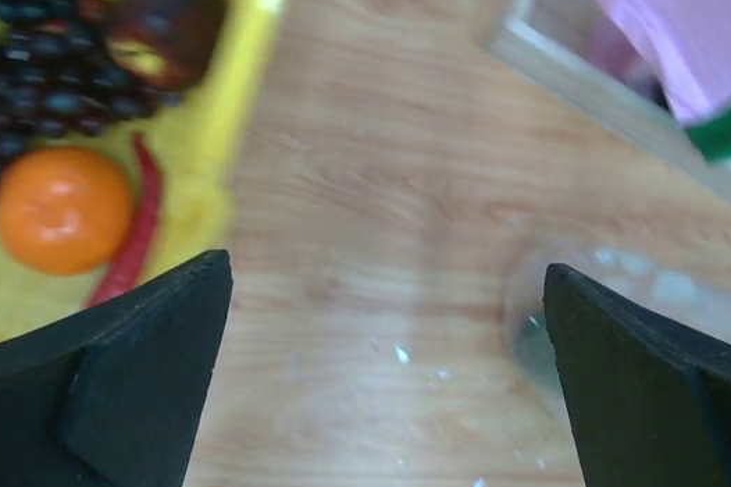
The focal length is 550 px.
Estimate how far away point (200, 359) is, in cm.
12.8
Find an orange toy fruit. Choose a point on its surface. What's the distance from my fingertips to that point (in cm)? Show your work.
Where the fingertips would meet: pixel (385, 268), depth ≈ 14.9 cm
Orange toy fruit: pixel (66, 202), depth ≈ 34.1 cm
Ahead = object depth - fingertip depth = 34.1 - 14.9 = 19.2 cm
Right of the fingertips ≈ -20.3 cm
Down from the fingertips ≈ -1.8 cm
Distance = √(ahead² + right² + down²) = √(19.2² + (-20.3)² + (-1.8)²) = 28.0 cm
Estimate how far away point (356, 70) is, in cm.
47.5
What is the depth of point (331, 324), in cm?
44.3
